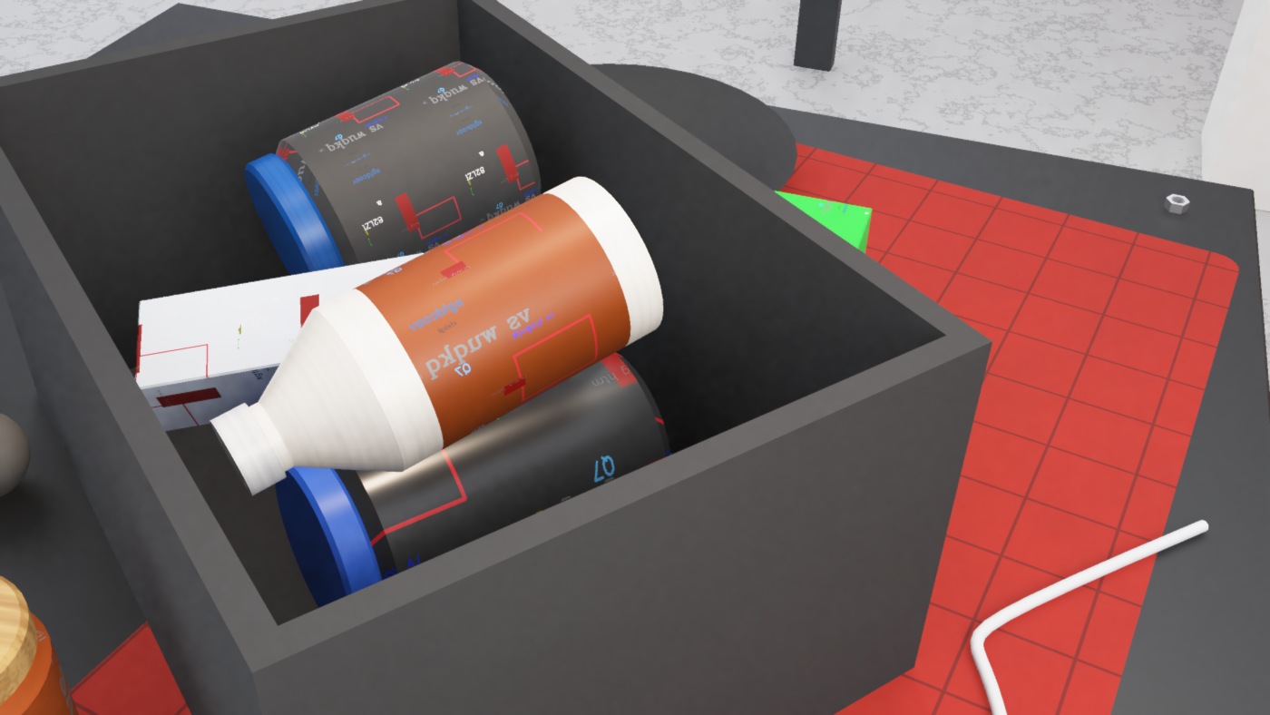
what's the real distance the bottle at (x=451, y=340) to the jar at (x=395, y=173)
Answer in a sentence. That's roughly 14.3 cm.
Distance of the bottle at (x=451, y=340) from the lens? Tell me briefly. About 44.7 cm.
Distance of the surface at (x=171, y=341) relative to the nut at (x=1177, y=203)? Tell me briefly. Approximately 63.1 cm.
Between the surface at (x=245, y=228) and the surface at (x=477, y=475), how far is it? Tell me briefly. Just about 24.5 cm.
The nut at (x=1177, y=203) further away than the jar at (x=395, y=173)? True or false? True.
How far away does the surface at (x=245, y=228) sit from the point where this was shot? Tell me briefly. About 67.7 cm from the camera.
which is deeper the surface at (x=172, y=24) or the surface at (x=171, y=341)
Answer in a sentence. The surface at (x=172, y=24) is deeper.
